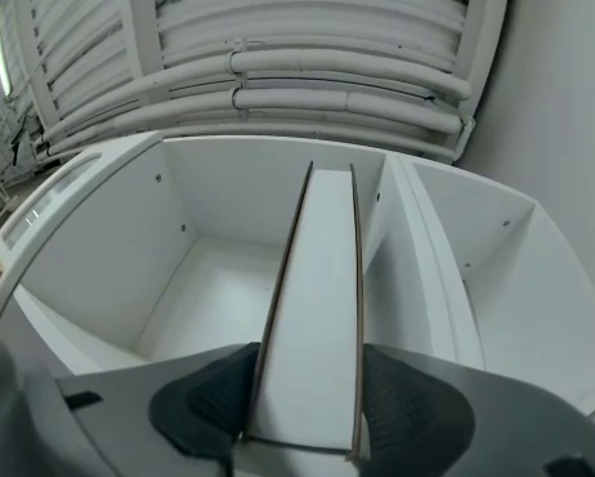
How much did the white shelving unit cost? The photo can't tell us that.
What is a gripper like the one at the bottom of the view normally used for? It is used for grasping and moving objects.
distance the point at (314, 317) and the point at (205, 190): 0.350m.
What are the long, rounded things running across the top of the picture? They are white pipes running along the wall or ceiling.
